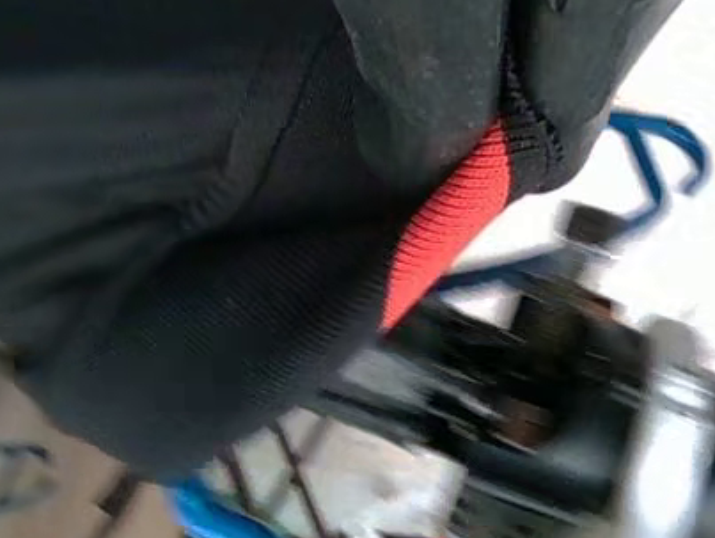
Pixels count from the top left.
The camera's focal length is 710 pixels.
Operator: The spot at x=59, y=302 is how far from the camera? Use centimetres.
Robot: Approximately 12.8 centimetres
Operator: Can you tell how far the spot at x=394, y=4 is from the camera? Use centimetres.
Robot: Approximately 5.9 centimetres
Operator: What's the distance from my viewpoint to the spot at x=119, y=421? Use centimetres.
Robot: Approximately 12.0 centimetres
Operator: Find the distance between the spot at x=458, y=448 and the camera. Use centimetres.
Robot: Approximately 15.6 centimetres
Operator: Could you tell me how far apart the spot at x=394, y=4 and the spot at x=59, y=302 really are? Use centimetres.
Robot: Approximately 9.2 centimetres
